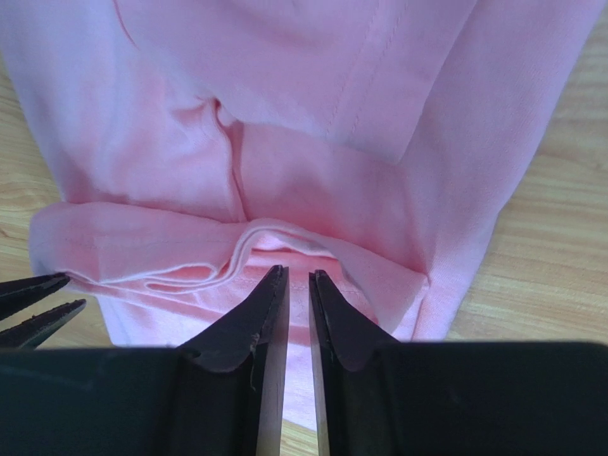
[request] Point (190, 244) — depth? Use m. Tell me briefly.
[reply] The distance between the lens and point (190, 244) is 0.178 m.
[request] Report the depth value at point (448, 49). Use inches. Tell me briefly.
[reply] The camera is separated from point (448, 49) by 4.4 in.
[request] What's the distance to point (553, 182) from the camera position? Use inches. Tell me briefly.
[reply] In this image, the depth of point (553, 182) is roughly 5.3 in.
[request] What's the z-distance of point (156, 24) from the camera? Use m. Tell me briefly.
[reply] The camera is separated from point (156, 24) by 0.117 m.
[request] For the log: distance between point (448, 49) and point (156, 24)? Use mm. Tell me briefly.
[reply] A straight line from point (448, 49) to point (156, 24) would be 83 mm long.
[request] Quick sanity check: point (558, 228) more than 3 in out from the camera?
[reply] yes
